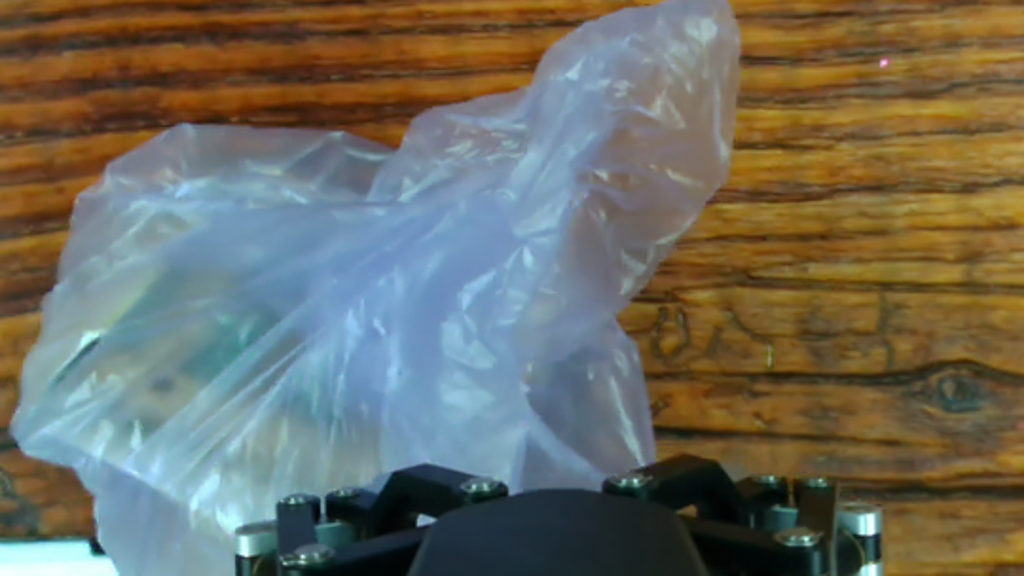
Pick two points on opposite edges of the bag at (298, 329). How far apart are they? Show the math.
Physical size ~ 23.8 cm
Edges: (22, 401), (684, 229)
Apparent size = sqrt((684 - 22)**2 + (401 - 229)**2) = 684 px
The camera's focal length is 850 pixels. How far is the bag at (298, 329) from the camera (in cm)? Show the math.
Distance from the camera = focal length * physical size / apparent size = 850 * 23.8 / 684 = 29.6 cm
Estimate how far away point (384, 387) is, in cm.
28.1
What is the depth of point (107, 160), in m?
0.414
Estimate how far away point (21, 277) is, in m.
0.412
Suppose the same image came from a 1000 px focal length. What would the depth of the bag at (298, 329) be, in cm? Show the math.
Distance from the camera = focal length * physical size / apparent size = 1000 * 23.8 / 684 = 34.8 cm
